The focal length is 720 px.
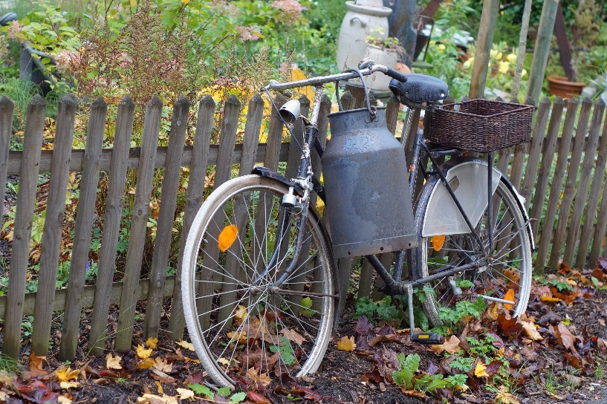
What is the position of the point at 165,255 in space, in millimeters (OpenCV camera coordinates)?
(-615, 240, 3188)

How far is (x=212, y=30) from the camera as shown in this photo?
16.5 ft

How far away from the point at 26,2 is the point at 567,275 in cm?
578

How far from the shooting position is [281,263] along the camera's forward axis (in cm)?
335

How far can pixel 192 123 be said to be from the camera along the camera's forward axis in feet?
11.8

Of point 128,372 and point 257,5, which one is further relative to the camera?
point 257,5

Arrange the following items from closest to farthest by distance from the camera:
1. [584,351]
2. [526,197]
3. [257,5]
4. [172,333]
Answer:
[172,333] → [584,351] → [526,197] → [257,5]

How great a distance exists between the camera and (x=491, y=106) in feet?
13.5

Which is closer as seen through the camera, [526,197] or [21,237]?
[21,237]

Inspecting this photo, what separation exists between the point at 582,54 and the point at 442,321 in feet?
27.1

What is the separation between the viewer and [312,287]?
3830 mm

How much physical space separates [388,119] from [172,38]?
1.20 metres

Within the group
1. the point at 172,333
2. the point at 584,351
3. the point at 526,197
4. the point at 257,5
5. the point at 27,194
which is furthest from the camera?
the point at 257,5

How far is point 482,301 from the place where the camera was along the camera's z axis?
156 inches

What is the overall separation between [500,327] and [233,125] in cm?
196

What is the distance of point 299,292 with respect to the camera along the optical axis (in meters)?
3.14

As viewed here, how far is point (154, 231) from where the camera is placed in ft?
11.6

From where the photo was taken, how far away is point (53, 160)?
2.76 metres

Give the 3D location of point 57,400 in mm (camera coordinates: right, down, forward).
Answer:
(-898, 726, 2621)

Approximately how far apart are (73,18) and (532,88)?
3.86 m

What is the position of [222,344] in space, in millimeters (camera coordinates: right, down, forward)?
(-383, 674, 3394)

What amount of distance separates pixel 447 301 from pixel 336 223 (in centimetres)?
117

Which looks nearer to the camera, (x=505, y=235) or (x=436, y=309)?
(x=436, y=309)
